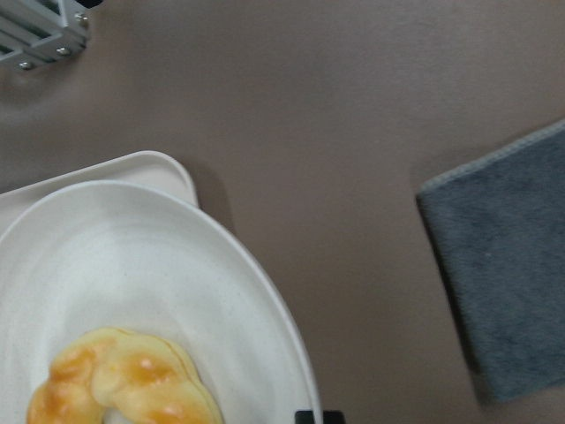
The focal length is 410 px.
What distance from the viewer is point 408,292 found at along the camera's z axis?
0.806 ft

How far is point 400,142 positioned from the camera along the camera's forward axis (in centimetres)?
24.8

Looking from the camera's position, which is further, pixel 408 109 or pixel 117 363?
pixel 408 109

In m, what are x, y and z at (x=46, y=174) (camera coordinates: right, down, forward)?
(-0.178, -0.027, 0.305)

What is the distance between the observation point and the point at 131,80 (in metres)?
0.29

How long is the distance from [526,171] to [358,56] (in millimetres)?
118

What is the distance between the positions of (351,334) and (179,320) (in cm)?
10.5

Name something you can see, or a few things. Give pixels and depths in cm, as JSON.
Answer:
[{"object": "grey cloth", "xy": [503, 283], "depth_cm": 22.5}]

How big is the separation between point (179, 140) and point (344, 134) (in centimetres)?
11.2

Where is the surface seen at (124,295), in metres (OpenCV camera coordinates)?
(-0.087, 0.046, 0.223)

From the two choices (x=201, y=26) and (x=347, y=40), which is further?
(x=201, y=26)

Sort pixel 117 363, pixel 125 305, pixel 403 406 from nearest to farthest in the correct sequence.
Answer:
pixel 117 363
pixel 125 305
pixel 403 406

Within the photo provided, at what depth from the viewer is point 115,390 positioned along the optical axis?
0.20m

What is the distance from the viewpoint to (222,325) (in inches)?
8.50

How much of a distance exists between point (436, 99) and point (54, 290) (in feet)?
0.81

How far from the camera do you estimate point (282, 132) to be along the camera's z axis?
0.26m

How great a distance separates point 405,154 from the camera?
247mm

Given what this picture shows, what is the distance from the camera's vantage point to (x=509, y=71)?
0.23m
